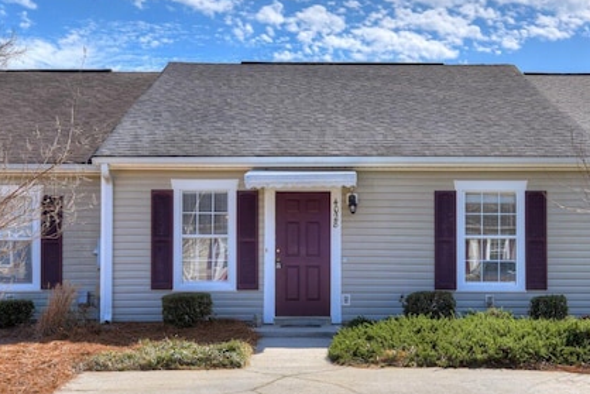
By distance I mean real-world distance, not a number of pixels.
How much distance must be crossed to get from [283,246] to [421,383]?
4.51 metres

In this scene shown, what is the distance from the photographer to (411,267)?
11.2m

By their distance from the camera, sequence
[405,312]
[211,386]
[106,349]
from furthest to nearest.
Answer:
1. [405,312]
2. [106,349]
3. [211,386]

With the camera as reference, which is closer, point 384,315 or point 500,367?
point 500,367

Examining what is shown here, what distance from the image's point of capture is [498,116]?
12504mm

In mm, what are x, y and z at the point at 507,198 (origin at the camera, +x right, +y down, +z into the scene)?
(3483, 20, 11311)

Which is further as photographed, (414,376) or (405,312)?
(405,312)

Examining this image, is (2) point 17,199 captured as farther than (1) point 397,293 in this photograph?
No

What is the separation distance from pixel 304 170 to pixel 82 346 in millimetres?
4223

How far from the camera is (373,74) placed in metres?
15.1

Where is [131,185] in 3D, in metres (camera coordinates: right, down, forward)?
(-2.61, -0.18, 11.51)

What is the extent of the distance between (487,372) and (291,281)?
13.8 ft

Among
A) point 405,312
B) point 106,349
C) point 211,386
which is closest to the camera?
point 211,386

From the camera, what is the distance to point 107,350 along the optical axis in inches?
354

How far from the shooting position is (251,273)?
11.3m

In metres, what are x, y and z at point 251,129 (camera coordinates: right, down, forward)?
(-0.73, -1.16, 12.16)

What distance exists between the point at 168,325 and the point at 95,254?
1.93 meters

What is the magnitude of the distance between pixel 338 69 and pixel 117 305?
7.10m

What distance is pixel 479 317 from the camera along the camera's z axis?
962cm

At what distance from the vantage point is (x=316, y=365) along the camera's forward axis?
841 centimetres

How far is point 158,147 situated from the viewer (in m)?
11.4

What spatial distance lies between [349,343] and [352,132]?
14.5ft

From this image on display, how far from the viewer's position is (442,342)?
843cm
